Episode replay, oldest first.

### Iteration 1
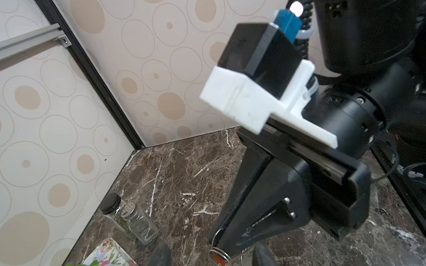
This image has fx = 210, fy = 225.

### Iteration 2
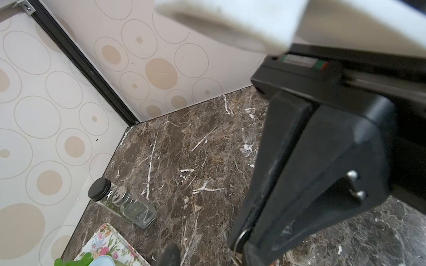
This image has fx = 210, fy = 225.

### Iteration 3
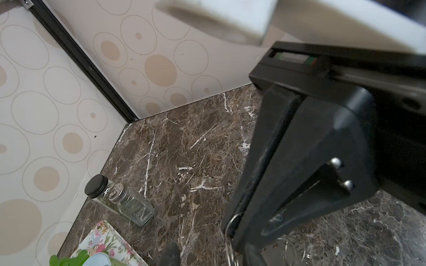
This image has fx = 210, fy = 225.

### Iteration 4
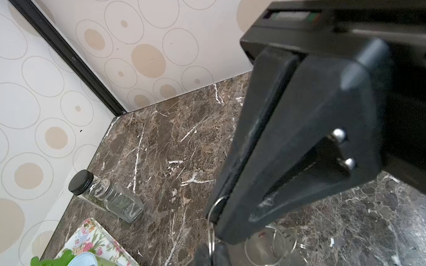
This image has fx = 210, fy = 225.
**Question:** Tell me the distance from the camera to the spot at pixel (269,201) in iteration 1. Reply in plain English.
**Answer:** The camera is separated from the spot at pixel (269,201) in iteration 1 by 141 millimetres.

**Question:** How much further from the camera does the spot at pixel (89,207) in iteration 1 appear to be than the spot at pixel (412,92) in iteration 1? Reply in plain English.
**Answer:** From the viewpoint, the spot at pixel (89,207) in iteration 1 is farther than the spot at pixel (412,92) in iteration 1 by approximately 452 millimetres.

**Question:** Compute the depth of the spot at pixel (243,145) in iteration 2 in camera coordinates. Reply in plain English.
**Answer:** The spot at pixel (243,145) in iteration 2 lies at roughly 443 millimetres from the camera.

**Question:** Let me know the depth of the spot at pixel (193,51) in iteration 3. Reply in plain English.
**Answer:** From the lens, the spot at pixel (193,51) in iteration 3 is about 605 millimetres away.

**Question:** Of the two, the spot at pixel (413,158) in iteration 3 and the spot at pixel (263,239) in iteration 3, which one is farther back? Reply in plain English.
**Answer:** Of the pair the spot at pixel (413,158) in iteration 3 and the spot at pixel (263,239) in iteration 3, the one farther out is the spot at pixel (263,239) in iteration 3.

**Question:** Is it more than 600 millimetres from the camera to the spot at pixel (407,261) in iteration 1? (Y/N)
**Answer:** N

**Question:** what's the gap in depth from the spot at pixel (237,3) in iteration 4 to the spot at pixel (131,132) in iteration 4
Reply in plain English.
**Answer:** The spot at pixel (131,132) in iteration 4 is more remote from the camera than the spot at pixel (237,3) in iteration 4 by 95 millimetres.

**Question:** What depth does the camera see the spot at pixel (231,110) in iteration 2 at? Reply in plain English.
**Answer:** The camera's distance to the spot at pixel (231,110) in iteration 2 comes out to 538 millimetres.

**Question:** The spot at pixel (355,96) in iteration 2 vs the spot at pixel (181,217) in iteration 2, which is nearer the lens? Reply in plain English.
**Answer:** Checking the spot at pixel (355,96) in iteration 2 against the spot at pixel (181,217) in iteration 2, the one with less depth is the spot at pixel (355,96) in iteration 2.

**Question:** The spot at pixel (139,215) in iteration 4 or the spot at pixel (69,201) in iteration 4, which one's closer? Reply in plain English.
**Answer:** When the spot at pixel (69,201) in iteration 4 and the spot at pixel (139,215) in iteration 4 are compared by distance to the camera, the closer is the spot at pixel (139,215) in iteration 4.

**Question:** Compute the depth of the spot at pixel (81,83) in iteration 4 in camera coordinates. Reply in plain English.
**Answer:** From the look of it, the spot at pixel (81,83) in iteration 4 is 662 millimetres from the camera.

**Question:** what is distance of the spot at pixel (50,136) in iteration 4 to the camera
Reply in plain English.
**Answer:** The camera is separated from the spot at pixel (50,136) in iteration 4 by 546 millimetres.

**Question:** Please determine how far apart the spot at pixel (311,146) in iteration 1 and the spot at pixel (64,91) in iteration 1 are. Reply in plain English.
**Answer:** The spot at pixel (311,146) in iteration 1 and the spot at pixel (64,91) in iteration 1 are 712 millimetres apart.

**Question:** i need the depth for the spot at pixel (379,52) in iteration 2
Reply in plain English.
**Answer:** The camera is separated from the spot at pixel (379,52) in iteration 2 by 81 millimetres.

